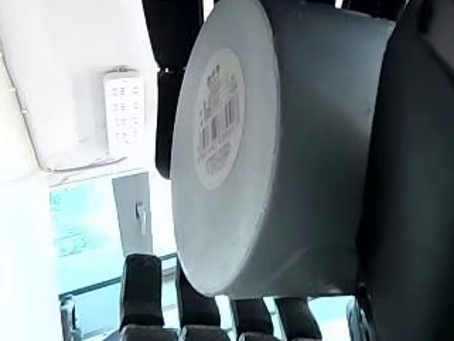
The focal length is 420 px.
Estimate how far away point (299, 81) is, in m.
0.066
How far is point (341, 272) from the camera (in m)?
0.070
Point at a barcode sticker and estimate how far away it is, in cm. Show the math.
Pixel: (219, 95)
Edges: (216, 187), (222, 50)
Apparent span = √((222 − 216)² + (187 − 50)²) = 137 px
Physical span ≈ 2.7 cm
Distance from the camera = focal length × physical span ÷ apparent span = 420 × 2.7 ÷ 137 = 8.3 cm
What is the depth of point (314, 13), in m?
0.076
